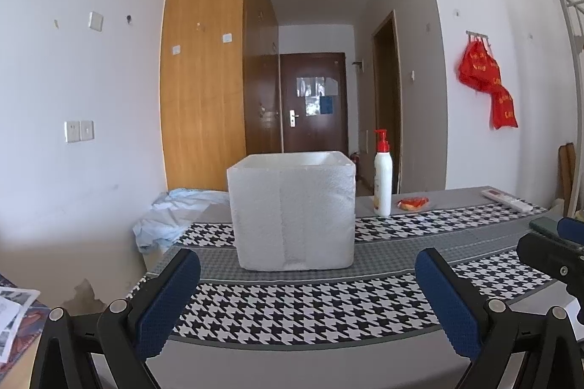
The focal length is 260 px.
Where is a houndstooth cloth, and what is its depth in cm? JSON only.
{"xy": [305, 303], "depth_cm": 30.6}
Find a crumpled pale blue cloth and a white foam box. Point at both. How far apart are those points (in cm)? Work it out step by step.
Crumpled pale blue cloth: at (178, 214), depth ≈ 130.5 cm
White foam box: at (291, 210), depth ≈ 36.0 cm
Gap in the image plane ≈ 70.9 cm
Depth gap = 130.5 - 36.0 = 94.5 cm
Total distance = √(gap in the image plane² + depth gap²) = √(70.9² + 94.5²) = 118.1 cm
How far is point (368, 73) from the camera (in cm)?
323.9
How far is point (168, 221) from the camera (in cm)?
121.1
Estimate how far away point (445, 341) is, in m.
0.206
